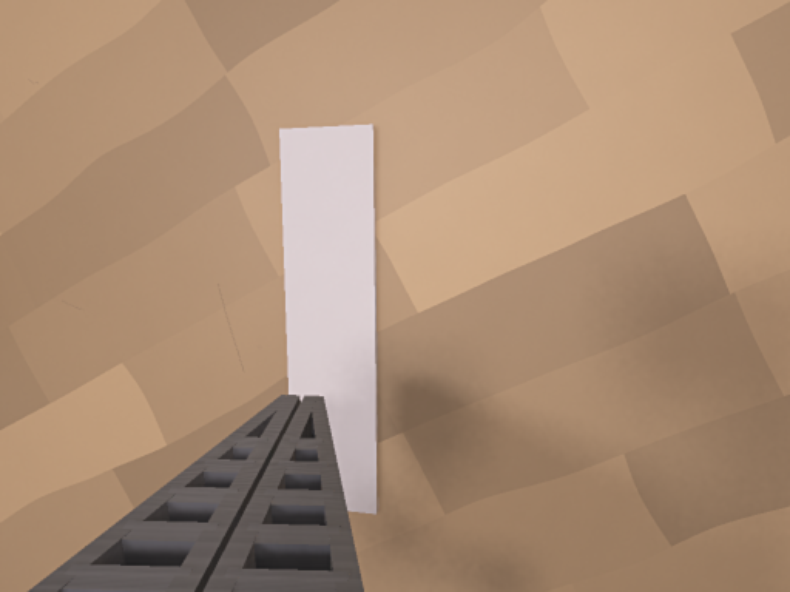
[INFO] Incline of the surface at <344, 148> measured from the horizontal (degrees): 0 degrees
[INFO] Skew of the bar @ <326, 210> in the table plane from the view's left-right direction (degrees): 90 degrees
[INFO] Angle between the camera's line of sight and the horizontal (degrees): 77 degrees
